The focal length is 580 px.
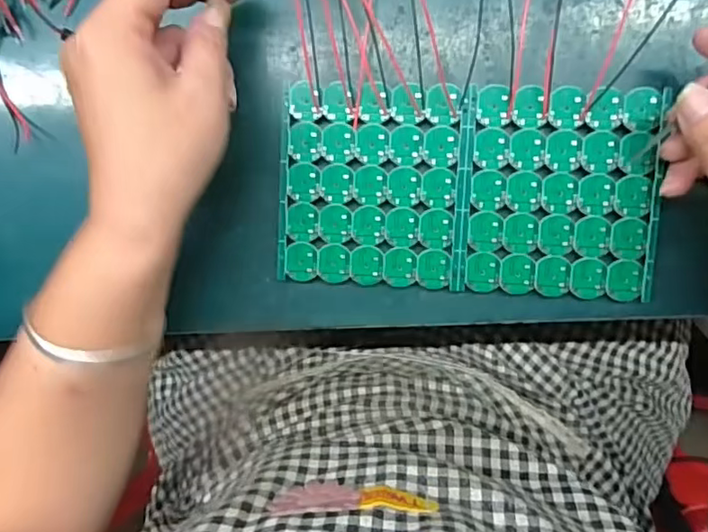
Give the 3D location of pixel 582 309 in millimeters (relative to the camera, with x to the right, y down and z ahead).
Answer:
(125, 24, 315)

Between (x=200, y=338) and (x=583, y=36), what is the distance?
1.120 feet

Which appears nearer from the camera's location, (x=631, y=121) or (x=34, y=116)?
(x=631, y=121)

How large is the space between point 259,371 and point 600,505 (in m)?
0.267

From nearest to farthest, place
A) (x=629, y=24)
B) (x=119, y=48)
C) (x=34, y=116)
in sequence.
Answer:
(x=119, y=48)
(x=629, y=24)
(x=34, y=116)

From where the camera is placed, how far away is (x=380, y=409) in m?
0.377

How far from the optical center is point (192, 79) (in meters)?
0.254

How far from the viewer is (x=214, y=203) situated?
0.340 meters

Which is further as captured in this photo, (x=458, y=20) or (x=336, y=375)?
(x=336, y=375)

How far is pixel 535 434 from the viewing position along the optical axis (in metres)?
0.408

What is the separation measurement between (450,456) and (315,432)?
0.288ft

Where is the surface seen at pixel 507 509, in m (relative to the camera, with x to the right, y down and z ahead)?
(0.068, 0.108, 0.256)

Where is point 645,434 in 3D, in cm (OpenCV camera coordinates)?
(23.5, 13.6, 46.5)

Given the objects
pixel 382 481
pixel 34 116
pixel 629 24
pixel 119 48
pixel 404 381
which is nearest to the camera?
pixel 119 48

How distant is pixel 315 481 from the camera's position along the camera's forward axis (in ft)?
0.909

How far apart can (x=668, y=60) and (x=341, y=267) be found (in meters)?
0.203

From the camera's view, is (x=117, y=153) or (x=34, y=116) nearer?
(x=117, y=153)

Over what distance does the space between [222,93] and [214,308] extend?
0.139 m

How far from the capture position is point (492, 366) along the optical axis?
43.8 cm

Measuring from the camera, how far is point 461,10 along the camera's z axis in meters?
0.309

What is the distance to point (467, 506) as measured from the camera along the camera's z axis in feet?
0.860

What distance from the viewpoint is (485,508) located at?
0.260 meters

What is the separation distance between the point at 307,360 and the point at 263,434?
80 millimetres
